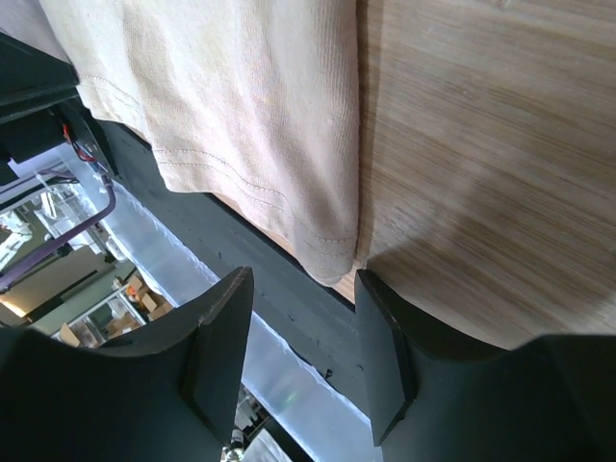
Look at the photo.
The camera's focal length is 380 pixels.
Distance of the spot at 421,352 from the lens (inches)? Tell me briefly. Answer: Depth: 2.7 inches.
Under 2 inches from the camera, the spot at 267,22? Answer: No.
The spot at 165,196 vs the spot at 370,242, which is nearer the lens? Tell me briefly. Answer: Closer: the spot at 370,242
Depth reading at the spot at 212,388 (inches)? Tell me briefly. Answer: Estimated at 3.5 inches.
What's the distance from my viewpoint to the spot at 169,144 (inches)? Tell me briefly. Answer: Roughly 6.9 inches.
For this image, determine the depth of the spot at 349,270. In inches, please. Tell me briefly. Answer: Depth: 5.7 inches.
